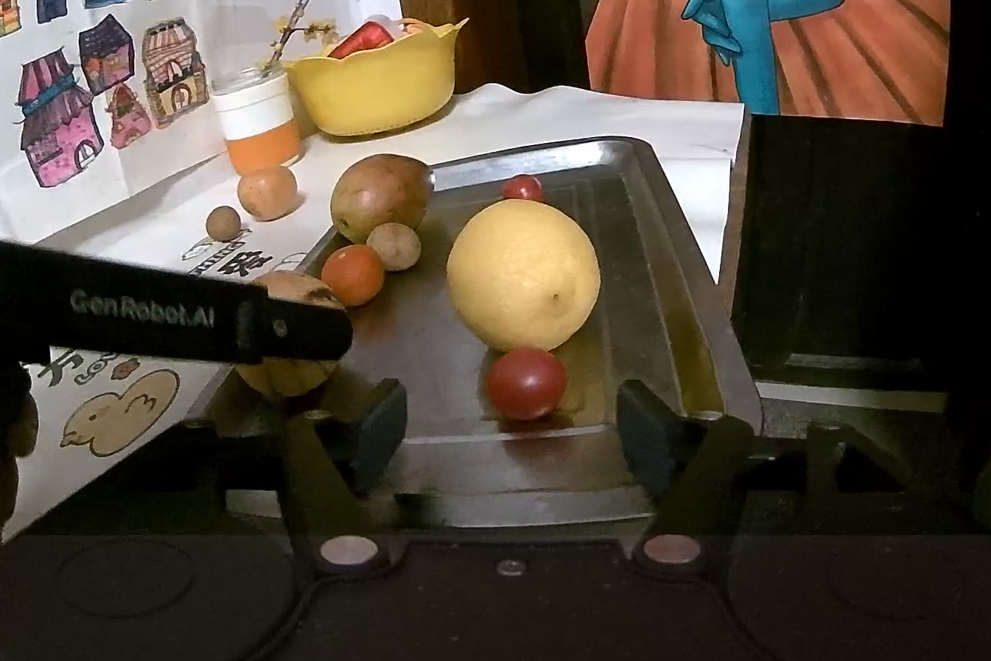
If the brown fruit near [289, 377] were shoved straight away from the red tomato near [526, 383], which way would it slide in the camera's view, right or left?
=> left
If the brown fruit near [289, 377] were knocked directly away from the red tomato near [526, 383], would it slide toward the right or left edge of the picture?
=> left
